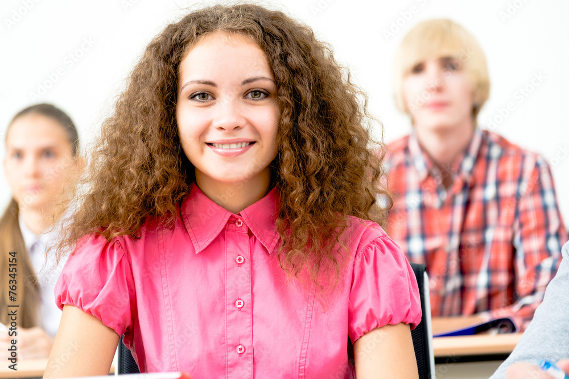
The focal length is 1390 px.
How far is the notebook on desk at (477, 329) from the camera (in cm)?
219.3
